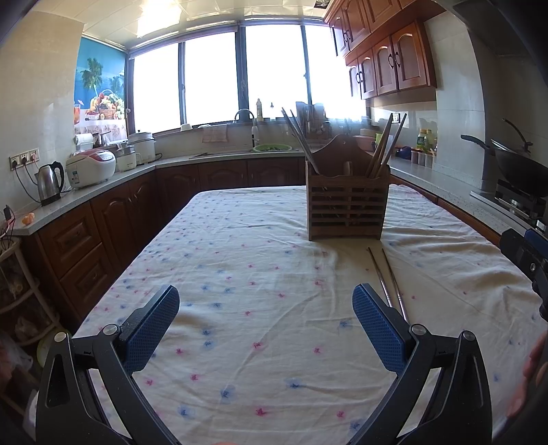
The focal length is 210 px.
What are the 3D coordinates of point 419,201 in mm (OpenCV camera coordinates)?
(485, -74, 529)

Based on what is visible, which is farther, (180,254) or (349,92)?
(349,92)

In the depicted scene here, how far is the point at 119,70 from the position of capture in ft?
4.656

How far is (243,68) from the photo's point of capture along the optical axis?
1.696 m

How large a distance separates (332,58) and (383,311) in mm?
2410

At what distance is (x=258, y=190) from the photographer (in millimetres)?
669

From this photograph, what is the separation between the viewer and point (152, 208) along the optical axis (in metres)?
1.395

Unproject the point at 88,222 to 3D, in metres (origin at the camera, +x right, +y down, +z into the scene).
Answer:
(-0.843, -0.012, 0.757)

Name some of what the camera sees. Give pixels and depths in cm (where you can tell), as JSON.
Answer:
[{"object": "sink faucet", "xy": [255, 133], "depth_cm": 167.9}, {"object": "kettle", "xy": [49, 181]}, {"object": "rice cooker", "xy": [91, 165], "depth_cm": 85.4}]

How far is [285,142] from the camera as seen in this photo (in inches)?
71.16

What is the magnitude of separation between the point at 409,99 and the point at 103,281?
220.7 centimetres

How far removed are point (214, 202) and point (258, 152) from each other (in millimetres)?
931

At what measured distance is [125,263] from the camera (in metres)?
1.042

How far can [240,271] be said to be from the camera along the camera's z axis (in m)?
0.291

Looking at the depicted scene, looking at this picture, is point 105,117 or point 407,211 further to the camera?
point 105,117

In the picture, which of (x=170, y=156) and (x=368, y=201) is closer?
(x=368, y=201)

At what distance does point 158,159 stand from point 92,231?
127.4 cm

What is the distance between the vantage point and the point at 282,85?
177.2 cm
